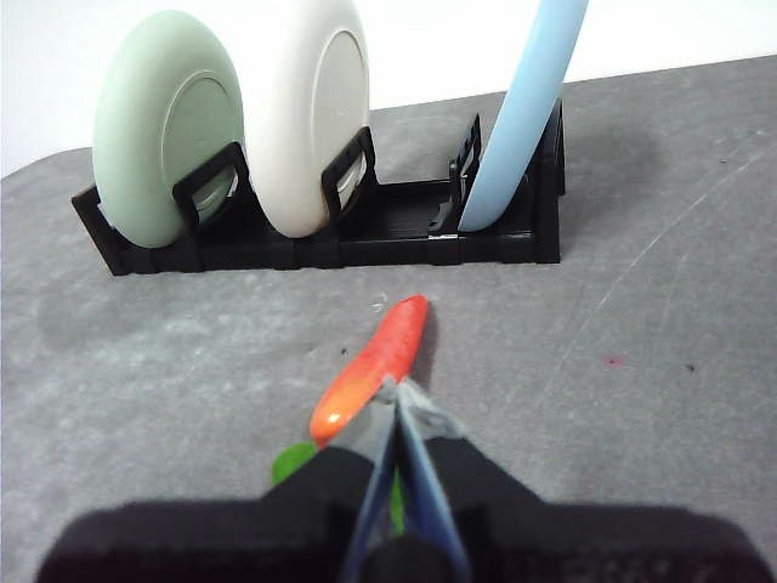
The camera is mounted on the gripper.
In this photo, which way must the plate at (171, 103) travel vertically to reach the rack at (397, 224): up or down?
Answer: Down
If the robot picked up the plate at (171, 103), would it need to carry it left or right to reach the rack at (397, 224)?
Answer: Right
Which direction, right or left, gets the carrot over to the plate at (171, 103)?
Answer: Left
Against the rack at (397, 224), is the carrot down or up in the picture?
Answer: Down
